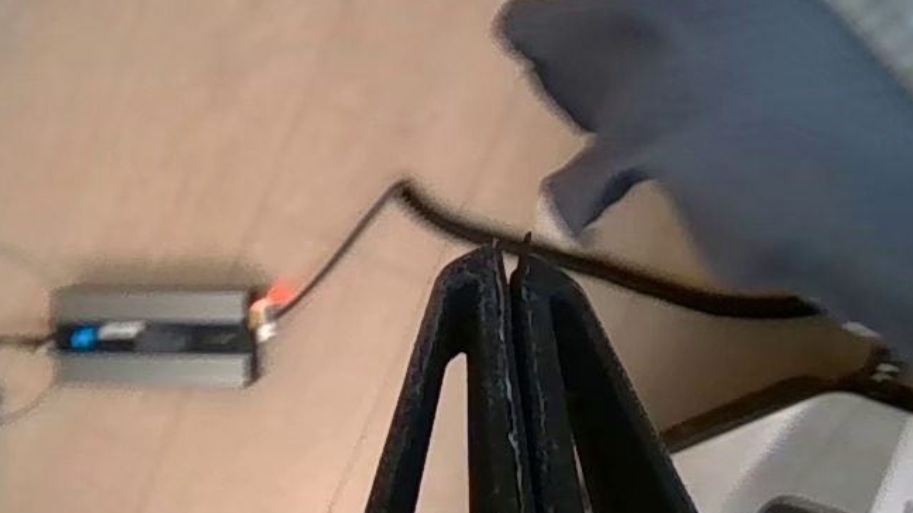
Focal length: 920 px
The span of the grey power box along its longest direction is 237 mm.
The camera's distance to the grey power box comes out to 1062 mm.
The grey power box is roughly 111 mm across.
